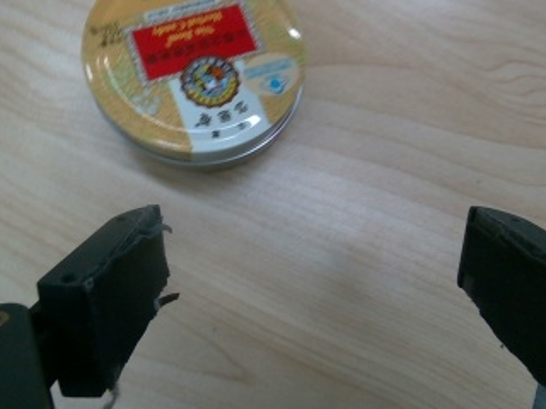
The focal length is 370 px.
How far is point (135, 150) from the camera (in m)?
0.134
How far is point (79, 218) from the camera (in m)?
0.128
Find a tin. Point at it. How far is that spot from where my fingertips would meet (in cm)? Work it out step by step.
Where the fingertips would meet: pixel (311, 232), depth ~ 11.2 cm
Tin: pixel (193, 79), depth ~ 11.5 cm
Forward = object depth - fingertip depth = 11.5 - 11.2 = 0.3 cm
Right of the fingertips ~ -3.6 cm
Down from the fingertips ~ -4.8 cm
Distance = sqrt(forward**2 + right**2 + down**2) = sqrt(0.3**2 + (-3.6)**2 + (-4.8)**2) = 6.0 cm
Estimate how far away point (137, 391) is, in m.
0.121
